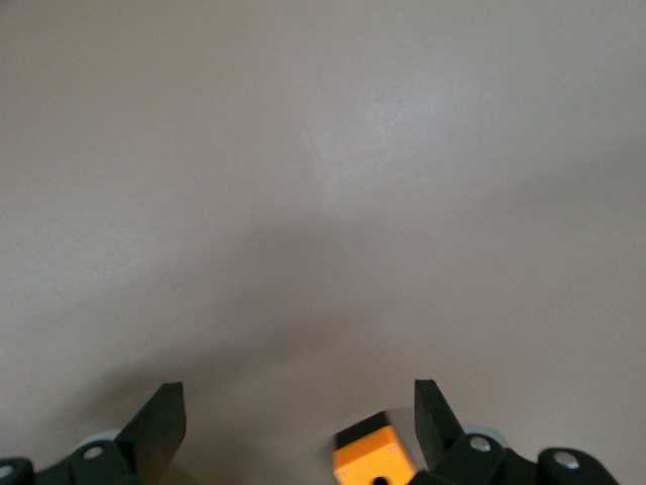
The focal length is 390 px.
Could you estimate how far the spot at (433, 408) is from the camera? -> approximately 124 millimeters
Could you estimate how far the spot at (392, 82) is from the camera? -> approximately 413 millimeters
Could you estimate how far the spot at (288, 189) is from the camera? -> approximately 430 millimeters
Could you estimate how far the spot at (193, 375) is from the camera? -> approximately 463 millimeters
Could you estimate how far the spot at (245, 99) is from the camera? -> approximately 416 millimeters
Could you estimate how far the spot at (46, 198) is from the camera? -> approximately 431 millimeters
